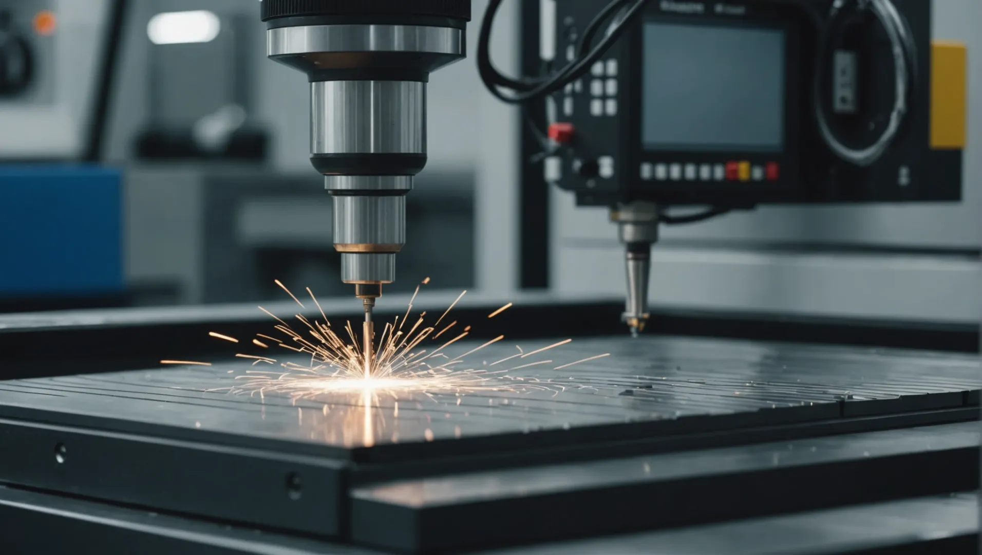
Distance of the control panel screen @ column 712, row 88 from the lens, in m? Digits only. 2.80
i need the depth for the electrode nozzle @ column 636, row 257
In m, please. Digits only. 2.75
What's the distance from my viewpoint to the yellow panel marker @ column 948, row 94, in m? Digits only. 2.86
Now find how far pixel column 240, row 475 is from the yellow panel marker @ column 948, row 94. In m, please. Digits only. 1.29
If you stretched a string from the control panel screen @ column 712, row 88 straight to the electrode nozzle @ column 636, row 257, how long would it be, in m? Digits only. 0.24
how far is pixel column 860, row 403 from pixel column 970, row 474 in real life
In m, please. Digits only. 0.13
